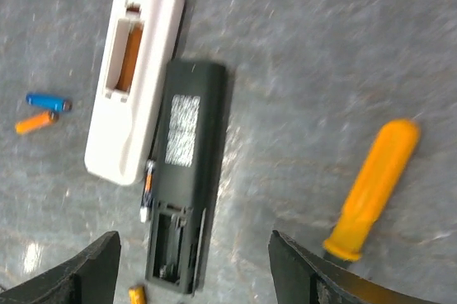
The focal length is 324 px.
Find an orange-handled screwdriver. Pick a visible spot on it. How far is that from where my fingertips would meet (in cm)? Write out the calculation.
Where the fingertips would meet: pixel (195, 237), depth ≈ 14.9 cm
Orange-handled screwdriver: pixel (370, 191), depth ≈ 15.7 cm
Forward = object depth - fingertip depth = 15.7 - 14.9 = 0.8 cm
Right of the fingertips ≈ 8.6 cm
Down from the fingertips ≈ -2.2 cm
Total distance = √(forward² + right² + down²) = √(0.8² + 8.6² + (-2.2)²) = 8.9 cm
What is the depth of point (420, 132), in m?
0.159
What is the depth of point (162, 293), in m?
0.236
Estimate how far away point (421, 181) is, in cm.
16.1
